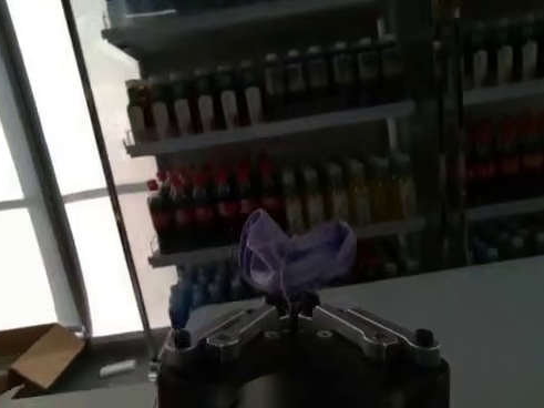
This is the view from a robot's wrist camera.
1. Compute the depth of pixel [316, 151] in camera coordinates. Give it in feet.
About 4.7 ft.
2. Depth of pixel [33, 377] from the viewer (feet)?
About 5.5 ft.
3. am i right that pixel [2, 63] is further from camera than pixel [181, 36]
Yep.
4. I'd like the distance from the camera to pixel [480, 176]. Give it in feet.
About 3.7 ft.
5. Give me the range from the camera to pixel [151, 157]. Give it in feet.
About 5.3 ft.
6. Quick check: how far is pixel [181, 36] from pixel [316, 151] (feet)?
About 2.1 ft.
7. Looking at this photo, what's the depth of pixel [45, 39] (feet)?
About 5.3 ft.
